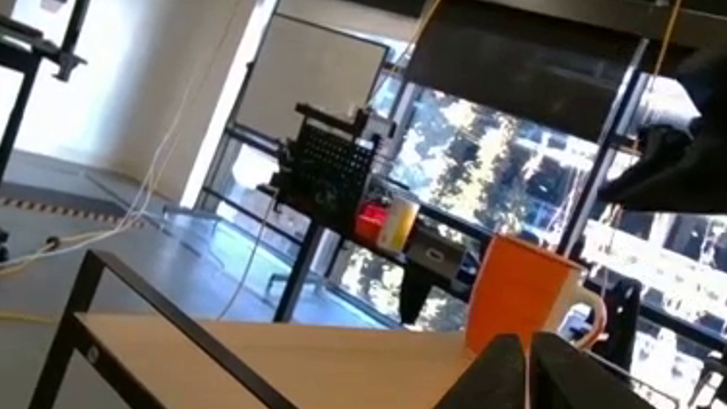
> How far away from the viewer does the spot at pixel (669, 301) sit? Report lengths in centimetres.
285
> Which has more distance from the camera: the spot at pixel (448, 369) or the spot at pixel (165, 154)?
spot at pixel (165, 154)
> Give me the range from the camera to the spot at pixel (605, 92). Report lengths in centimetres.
310
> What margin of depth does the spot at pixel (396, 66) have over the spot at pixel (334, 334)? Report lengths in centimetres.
343
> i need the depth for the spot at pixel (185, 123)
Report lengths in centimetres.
439
